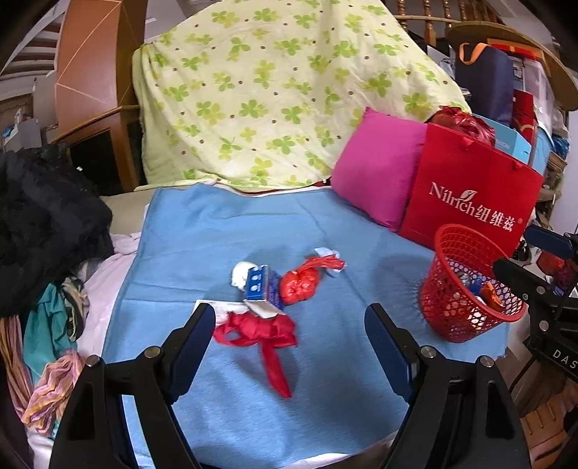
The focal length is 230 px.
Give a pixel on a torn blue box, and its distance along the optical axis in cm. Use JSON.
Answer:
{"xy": [261, 288], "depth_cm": 37.7}

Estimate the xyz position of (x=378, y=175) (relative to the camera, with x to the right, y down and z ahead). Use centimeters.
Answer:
(26.1, -17.7, 61.5)

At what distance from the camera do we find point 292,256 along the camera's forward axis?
20.41 inches

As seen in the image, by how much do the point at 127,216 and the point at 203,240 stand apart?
0.343m

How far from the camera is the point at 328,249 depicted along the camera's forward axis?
19.27 inches

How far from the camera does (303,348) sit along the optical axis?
32.7 cm

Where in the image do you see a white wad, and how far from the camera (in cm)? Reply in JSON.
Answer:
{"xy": [240, 273], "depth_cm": 43.2}

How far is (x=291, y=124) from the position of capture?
98.7 cm

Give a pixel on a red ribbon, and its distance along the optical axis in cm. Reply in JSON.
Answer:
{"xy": [266, 339], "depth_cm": 32.6}

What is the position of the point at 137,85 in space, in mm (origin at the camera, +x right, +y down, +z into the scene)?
(-702, -709, 705)

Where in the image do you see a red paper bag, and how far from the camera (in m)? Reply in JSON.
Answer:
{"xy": [469, 199], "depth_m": 0.394}

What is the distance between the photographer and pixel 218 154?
2.853 feet

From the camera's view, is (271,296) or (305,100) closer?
(271,296)

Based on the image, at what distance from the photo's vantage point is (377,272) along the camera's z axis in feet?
1.541

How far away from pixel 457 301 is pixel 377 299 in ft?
0.546

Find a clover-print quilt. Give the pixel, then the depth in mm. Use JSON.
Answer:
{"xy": [274, 89], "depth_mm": 908}

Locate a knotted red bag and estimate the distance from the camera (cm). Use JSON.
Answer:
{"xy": [300, 284], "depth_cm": 38.7}

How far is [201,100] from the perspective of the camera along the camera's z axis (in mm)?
840

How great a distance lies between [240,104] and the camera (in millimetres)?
901

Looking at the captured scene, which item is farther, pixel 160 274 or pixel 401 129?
pixel 401 129

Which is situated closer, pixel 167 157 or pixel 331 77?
pixel 331 77

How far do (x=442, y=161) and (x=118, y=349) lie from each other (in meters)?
0.783

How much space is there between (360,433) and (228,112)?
45.09 inches
